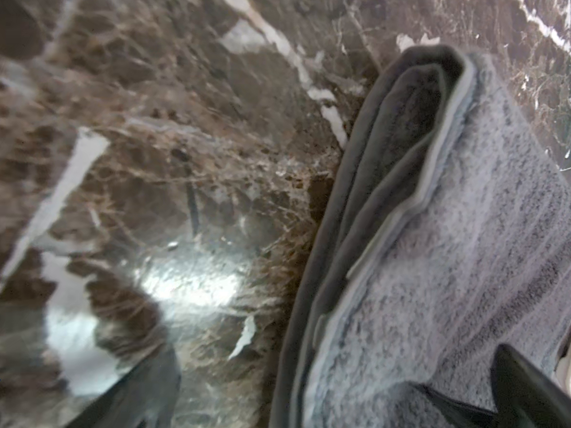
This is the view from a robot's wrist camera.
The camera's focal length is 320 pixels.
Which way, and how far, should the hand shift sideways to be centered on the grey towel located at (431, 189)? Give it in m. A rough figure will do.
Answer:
It comes to 0.03 m right.
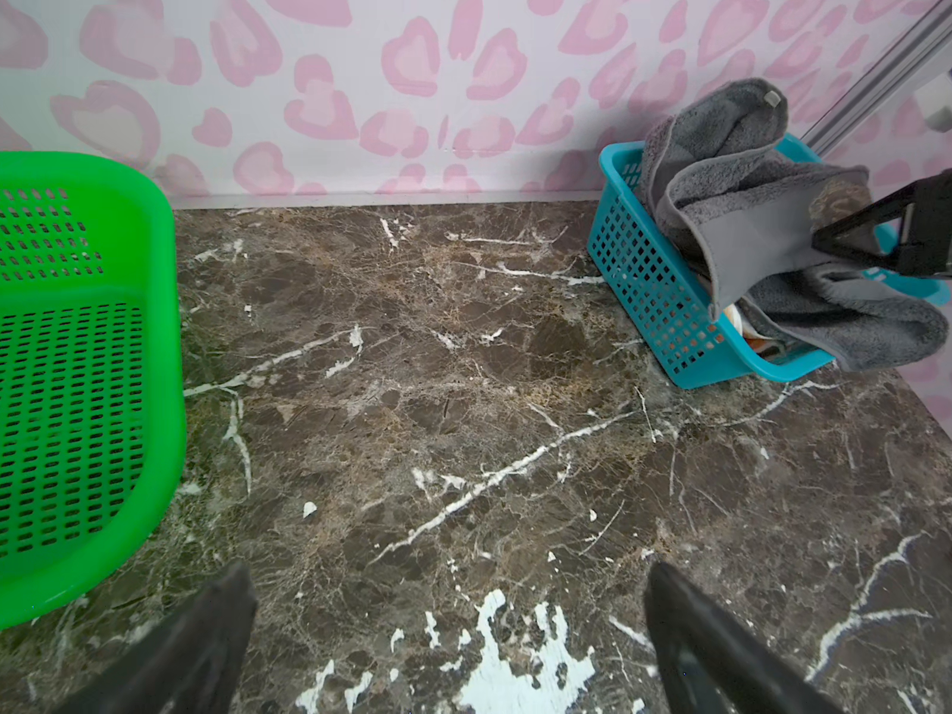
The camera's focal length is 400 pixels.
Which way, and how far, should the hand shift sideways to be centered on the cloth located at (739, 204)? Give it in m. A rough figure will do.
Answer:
It comes to 0.26 m right.
